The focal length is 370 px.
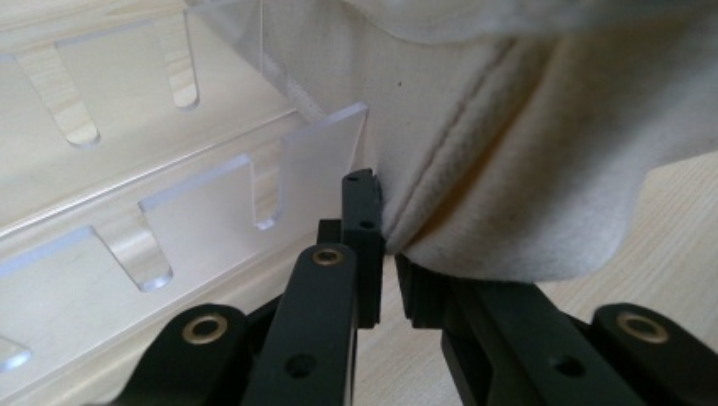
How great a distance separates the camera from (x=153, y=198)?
0.086m

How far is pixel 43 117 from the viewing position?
0.120 meters

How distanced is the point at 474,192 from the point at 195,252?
88 mm

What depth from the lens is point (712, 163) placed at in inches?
8.80

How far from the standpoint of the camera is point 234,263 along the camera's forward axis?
139 millimetres

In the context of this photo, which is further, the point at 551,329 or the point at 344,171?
the point at 344,171

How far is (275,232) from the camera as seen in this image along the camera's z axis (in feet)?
0.459

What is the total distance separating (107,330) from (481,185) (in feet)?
0.408

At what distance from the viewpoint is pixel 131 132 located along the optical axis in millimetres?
145

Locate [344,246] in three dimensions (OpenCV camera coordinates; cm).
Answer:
(-0.3, 0.9, 7.7)

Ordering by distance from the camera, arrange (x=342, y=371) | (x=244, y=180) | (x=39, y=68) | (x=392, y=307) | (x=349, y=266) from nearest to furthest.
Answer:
(x=342, y=371)
(x=349, y=266)
(x=244, y=180)
(x=392, y=307)
(x=39, y=68)

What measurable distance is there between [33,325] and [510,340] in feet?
0.365

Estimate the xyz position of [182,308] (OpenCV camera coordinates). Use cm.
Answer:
(-6.7, 4.1, 13.9)

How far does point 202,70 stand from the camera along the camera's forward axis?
0.147m

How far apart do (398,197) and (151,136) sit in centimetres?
12.2

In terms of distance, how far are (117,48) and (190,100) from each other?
3.6 centimetres

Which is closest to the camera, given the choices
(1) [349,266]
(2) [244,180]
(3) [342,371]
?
(3) [342,371]

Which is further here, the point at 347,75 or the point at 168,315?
the point at 168,315

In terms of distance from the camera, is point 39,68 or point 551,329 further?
point 39,68

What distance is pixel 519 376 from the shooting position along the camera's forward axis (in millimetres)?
51

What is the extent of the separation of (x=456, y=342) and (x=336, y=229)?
0.039 meters

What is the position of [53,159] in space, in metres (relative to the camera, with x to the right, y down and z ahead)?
(-0.111, -0.015, 0.132)

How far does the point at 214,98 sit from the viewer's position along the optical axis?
16.2 cm
